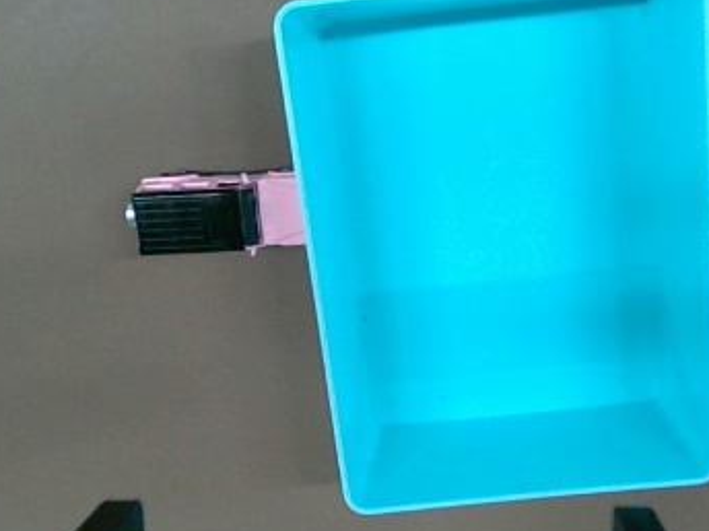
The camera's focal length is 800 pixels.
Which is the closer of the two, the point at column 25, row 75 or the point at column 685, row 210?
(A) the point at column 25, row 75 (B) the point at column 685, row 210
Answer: B
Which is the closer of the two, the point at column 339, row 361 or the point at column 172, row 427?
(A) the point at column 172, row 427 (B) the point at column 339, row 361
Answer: B
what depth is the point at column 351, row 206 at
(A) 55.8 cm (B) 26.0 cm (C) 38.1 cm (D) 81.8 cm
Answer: A
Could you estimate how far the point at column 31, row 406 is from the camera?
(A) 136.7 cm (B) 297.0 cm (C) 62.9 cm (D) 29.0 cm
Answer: C
